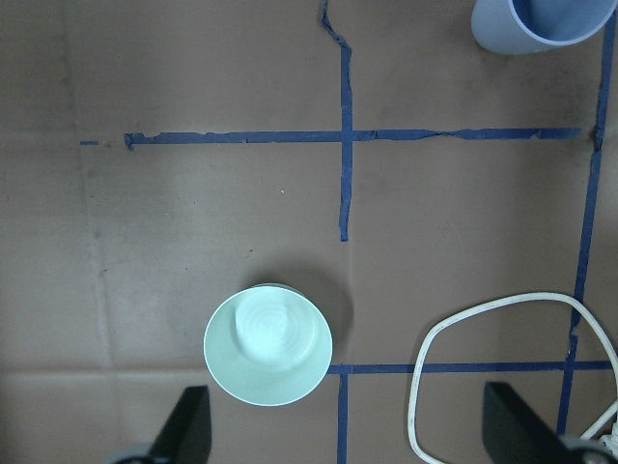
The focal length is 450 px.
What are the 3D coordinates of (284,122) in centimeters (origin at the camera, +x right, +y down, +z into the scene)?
(-2.8, -9.9, 41.3)

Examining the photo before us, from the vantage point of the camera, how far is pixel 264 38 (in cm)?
39.8

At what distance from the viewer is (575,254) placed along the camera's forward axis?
443 millimetres

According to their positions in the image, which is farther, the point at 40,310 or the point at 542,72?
the point at 40,310

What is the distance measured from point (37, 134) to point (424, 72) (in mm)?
362

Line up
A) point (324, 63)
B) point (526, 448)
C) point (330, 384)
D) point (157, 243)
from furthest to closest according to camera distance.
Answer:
point (330, 384) → point (157, 243) → point (324, 63) → point (526, 448)

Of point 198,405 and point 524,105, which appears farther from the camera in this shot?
point 524,105

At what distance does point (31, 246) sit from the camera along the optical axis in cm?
43.7

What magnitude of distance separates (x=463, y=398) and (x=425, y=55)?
35.0 cm

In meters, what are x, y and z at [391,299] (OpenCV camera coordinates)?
(0.077, 0.071, 0.451)

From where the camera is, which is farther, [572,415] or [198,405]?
[572,415]

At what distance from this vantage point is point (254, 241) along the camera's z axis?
0.437 meters

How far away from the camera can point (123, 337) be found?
45.8cm

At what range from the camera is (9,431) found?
480mm

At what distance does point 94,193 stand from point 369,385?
337mm

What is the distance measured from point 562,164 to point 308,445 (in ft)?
1.274

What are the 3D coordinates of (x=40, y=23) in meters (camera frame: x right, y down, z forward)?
(-0.244, -0.182, 0.393)

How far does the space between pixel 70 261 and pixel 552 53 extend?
497mm

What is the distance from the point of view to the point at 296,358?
1.507 feet

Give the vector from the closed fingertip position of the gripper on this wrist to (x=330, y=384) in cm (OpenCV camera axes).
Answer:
(0.6, 10.4, 31.1)

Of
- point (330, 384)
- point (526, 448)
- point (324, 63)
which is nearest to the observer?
point (526, 448)

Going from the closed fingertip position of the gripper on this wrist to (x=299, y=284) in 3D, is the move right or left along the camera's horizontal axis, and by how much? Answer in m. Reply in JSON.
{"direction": "left", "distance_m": 0.026}

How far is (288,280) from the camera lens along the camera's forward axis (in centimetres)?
44.6

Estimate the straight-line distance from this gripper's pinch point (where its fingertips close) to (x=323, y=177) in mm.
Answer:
287

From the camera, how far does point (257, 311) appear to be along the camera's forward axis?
0.450 meters

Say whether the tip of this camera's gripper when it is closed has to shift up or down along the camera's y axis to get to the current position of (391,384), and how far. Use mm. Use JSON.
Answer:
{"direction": "down", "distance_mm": 104}

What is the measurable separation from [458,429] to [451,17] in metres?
0.416
